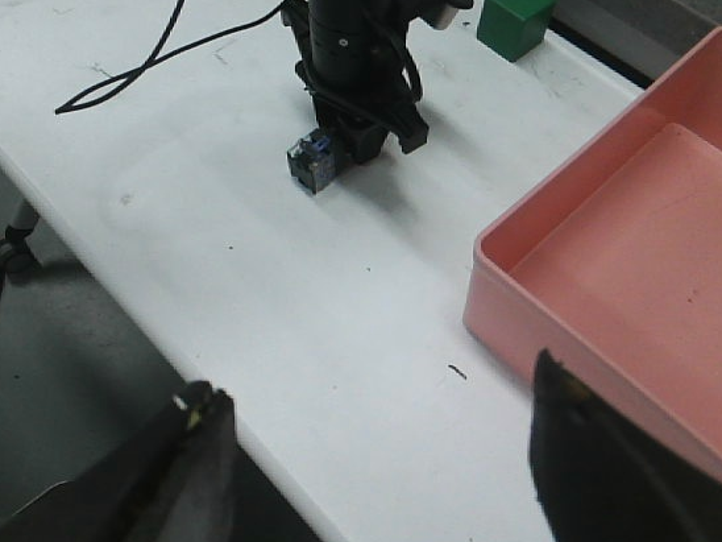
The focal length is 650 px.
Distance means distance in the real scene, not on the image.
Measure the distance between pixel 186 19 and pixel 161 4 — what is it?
0.032m

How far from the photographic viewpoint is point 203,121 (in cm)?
55.4

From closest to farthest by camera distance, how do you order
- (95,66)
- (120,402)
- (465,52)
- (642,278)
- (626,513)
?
(626,513)
(642,278)
(95,66)
(465,52)
(120,402)

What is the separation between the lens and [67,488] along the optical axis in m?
0.080

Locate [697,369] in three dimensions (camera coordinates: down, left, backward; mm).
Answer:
(69, -236, -460)

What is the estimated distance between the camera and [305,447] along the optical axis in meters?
0.422

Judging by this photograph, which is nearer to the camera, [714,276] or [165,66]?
[714,276]

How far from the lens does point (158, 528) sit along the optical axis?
8.4 cm

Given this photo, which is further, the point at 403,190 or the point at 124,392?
the point at 124,392

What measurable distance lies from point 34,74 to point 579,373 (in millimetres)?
508

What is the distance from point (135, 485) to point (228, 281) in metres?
0.406

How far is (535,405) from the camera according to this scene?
0.367 feet

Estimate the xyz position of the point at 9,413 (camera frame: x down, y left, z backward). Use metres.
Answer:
(0.250, 0.618, -1.168)

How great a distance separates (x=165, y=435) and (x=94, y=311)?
1281 mm

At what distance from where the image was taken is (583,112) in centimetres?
58.6

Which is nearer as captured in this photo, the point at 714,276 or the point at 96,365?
the point at 714,276

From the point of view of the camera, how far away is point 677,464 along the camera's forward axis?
0.267 feet

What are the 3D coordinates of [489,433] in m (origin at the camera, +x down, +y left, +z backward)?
(0.107, -0.085, -0.434)

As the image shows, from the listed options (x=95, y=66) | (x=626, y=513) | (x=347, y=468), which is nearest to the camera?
(x=626, y=513)

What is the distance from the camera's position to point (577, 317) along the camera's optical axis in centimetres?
47.5

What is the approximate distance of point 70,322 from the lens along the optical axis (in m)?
1.262

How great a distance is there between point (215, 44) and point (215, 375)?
328 millimetres

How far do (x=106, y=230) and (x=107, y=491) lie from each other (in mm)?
449
